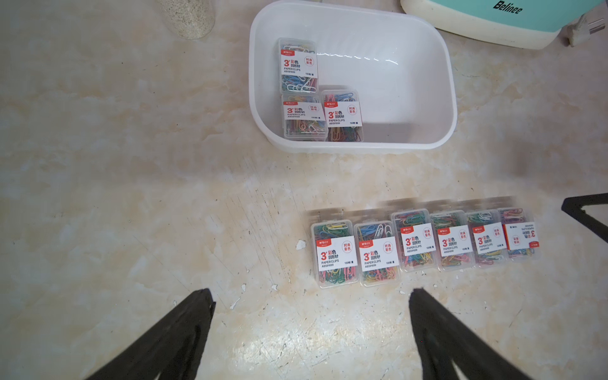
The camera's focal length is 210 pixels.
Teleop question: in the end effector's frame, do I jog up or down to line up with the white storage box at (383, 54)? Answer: up
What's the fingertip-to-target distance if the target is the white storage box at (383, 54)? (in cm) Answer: 34cm
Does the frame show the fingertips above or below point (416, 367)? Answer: above
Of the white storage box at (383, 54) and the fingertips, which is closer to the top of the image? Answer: the white storage box at (383, 54)
